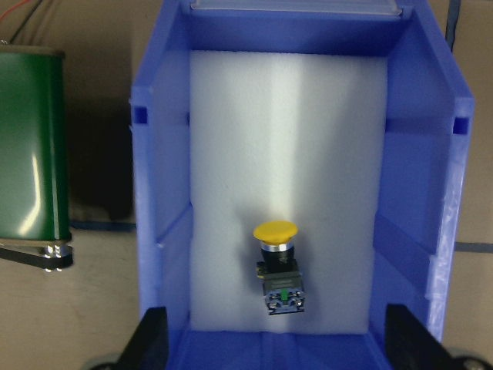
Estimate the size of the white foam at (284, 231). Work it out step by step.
Real size ≈ 27.5 cm
Edges: (282, 332), (289, 54)
Size in pixels = √((289 − 282)² + (332 − 54)²) = 278 px
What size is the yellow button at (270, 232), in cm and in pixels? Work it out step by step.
Real size ≈ 4.1 cm
Edges: (253, 232), (296, 232)
Size in pixels = 296 − 253 = 43 px
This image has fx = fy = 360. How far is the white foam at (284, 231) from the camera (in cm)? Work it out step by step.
Depth = focal length × real size / size in pixels = 360 × 27.5 / 278 = 35.6 cm
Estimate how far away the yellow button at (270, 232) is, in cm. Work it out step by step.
Depth = focal length × real size / size in pixels = 360 × 4.1 / 43 = 34.3 cm
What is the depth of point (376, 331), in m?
0.347
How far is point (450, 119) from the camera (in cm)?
22.5
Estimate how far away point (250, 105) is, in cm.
33.3
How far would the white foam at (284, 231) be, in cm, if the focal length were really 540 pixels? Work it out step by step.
Depth = focal length × real size / size in pixels = 540 × 27.5 / 278 = 53.4 cm
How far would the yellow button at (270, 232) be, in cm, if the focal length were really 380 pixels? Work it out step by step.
Depth = focal length × real size / size in pixels = 380 × 4.1 / 43 = 36.2 cm
